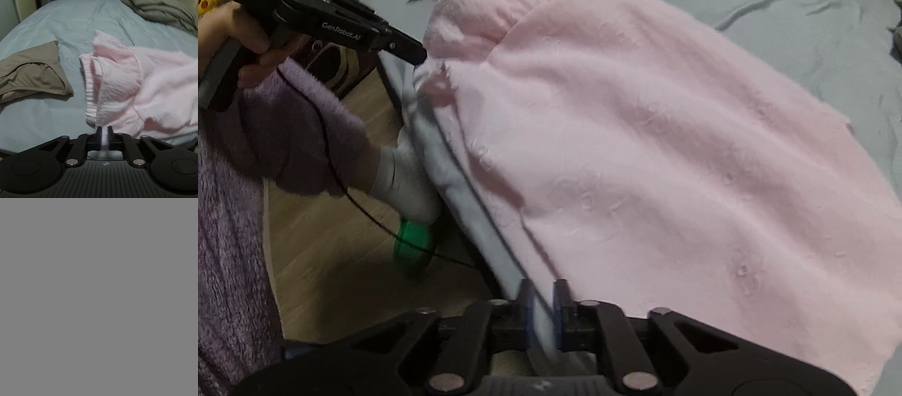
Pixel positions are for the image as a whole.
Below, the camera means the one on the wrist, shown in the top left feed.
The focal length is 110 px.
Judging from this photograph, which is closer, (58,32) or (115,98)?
(115,98)

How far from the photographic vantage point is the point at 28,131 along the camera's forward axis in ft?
0.631

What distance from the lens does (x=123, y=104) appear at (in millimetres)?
164

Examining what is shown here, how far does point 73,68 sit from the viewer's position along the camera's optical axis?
0.271 m

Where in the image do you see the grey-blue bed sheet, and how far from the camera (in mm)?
(75,27), 400 mm

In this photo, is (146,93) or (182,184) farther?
(146,93)

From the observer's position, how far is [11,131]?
0.618ft

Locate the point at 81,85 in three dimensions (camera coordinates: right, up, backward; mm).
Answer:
(-38, 28, -246)

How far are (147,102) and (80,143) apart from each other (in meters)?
0.150

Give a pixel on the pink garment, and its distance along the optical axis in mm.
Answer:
(166,85), 214 mm

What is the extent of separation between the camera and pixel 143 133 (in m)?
0.173

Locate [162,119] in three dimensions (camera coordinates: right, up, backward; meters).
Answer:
(0.107, -0.034, -0.171)

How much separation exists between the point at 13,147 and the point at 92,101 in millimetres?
196

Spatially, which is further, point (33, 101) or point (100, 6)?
point (100, 6)

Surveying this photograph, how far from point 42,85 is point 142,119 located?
20.2cm

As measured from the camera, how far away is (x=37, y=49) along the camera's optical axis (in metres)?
0.259

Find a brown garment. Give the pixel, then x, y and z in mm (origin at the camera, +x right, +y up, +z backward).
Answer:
(29, 73), at (-161, 60, -223)

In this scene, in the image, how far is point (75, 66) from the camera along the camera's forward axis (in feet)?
0.896

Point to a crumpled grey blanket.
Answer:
(166, 12)

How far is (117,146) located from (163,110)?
136 mm

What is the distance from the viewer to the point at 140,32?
1.320 ft
